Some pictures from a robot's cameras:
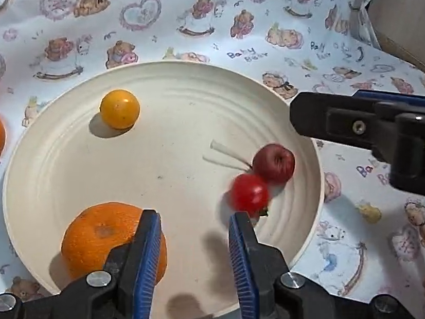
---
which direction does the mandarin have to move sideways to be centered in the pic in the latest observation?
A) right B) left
A)
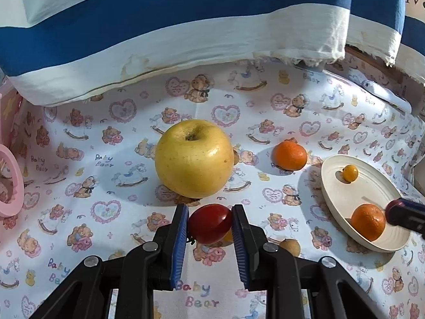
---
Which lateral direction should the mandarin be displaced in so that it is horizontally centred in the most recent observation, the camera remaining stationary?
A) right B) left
B)
